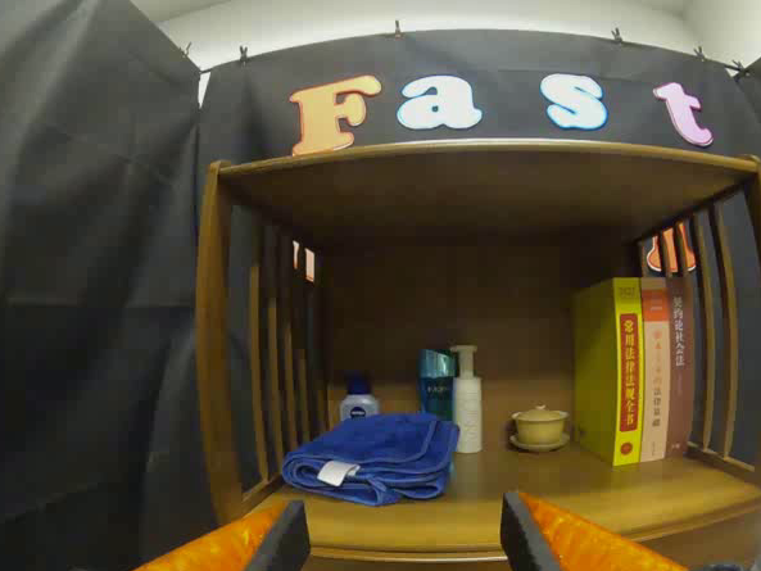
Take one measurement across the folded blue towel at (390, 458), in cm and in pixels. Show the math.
Actual span ~ 19.2 cm
Opposite edges: (283, 462), (453, 457)
Span in pixels = sqrt((453 - 283)**2 + (462 - 457)**2) = 170 px
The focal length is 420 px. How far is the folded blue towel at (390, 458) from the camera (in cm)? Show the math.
Depth = focal length * actual span / span in pixels = 420 * 19.2 / 170 = 47.4 cm
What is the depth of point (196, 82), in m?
0.980
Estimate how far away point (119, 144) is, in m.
0.701
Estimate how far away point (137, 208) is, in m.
0.785
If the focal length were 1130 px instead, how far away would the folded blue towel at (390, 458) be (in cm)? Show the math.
Depth = focal length * actual span / span in pixels = 1130 * 19.2 / 170 = 127.6 cm
